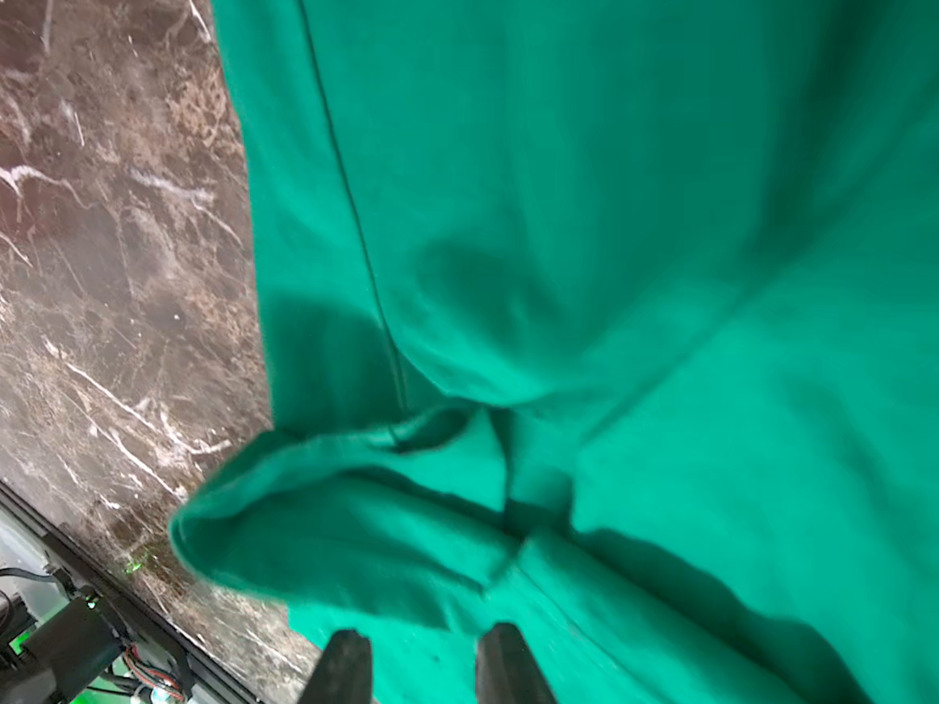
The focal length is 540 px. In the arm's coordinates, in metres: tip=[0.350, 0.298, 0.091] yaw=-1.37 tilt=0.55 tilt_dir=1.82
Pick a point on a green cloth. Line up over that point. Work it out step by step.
Green cloth: pixel (724, 164)
Spot straight below the gripper: (565, 431)
Offset right in the image ≈ 0.025 m
Offset up in the image ≈ 0.071 m
Image right, in the arm's axes = (cos(yaw), sin(yaw)) = (cos(-1.37), sin(-1.37)) = (0.199, -0.980)
Image up, in the arm's axes = (-sin(yaw), cos(yaw)) = (0.980, 0.199)
Move = offset right × image right + offset up × image up = 0.025 × (0.199, -0.980) + 0.071 × (0.980, 0.199) = (0.075, -0.010) m
New position = tip + move = (0.350, 0.298) + (0.075, -0.010) = (0.425, 0.288) m
Distance to move = √(0.075² + (-0.010)²) = 0.076 m
Lined up before the move (within 0.02 m)? 0.076 ≥ 0.02, so no
